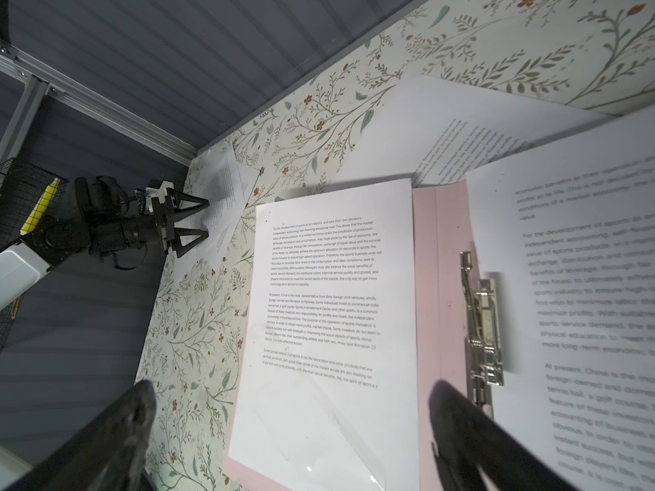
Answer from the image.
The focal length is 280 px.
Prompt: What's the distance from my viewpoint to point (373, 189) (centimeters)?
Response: Approximately 34.1 centimeters.

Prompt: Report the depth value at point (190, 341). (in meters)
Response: The camera is 0.530 meters from point (190, 341).

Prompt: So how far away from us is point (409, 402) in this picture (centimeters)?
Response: Point (409, 402) sits about 25.8 centimeters away.

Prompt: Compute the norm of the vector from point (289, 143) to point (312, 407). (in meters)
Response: Roughly 0.385 meters.

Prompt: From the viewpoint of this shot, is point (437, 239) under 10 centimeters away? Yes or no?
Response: No

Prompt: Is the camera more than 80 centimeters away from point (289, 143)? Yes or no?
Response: No

